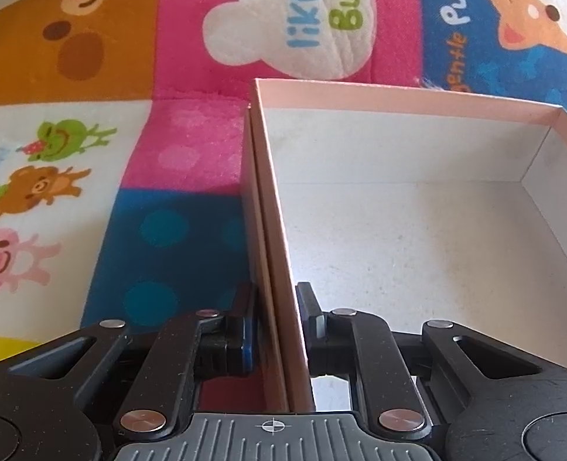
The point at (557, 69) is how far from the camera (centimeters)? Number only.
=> 30.9
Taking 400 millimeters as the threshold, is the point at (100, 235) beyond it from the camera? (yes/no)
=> No
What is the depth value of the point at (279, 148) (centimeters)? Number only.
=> 21.3
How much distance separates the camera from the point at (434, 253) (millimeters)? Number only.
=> 214
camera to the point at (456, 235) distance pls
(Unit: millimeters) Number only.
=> 223
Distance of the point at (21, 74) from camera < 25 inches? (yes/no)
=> Yes
